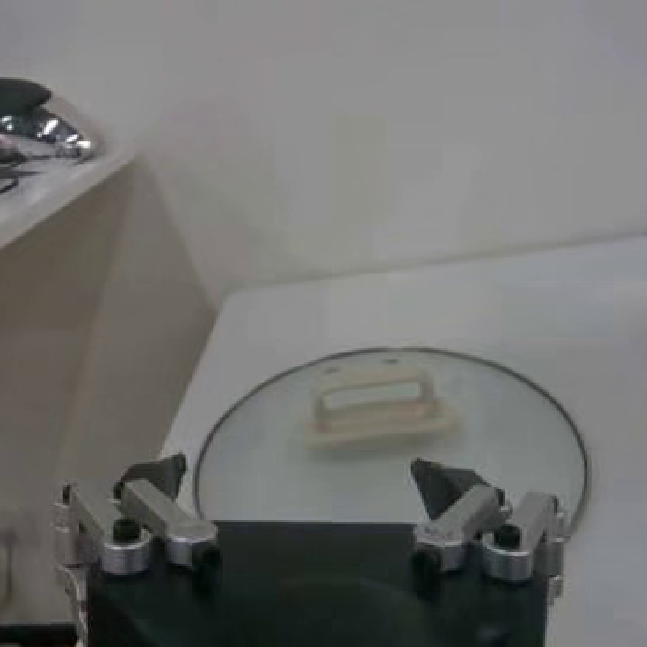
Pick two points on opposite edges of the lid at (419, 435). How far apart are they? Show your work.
Real size ≈ 28.1 cm
Endpoints: (211, 435), (577, 435)
Size in the image = 577 - 211 = 366 px
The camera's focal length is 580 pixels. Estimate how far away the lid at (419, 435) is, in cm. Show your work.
Distance = focal length × real size / size in the image = 580 × 28.1 / 366 = 44.5 cm
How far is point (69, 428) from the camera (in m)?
0.921
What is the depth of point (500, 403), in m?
0.458
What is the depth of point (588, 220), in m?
0.681
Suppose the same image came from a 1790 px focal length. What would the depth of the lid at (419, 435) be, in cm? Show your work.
Distance = focal length × real size / size in the image = 1790 × 28.1 / 366 = 137.4 cm
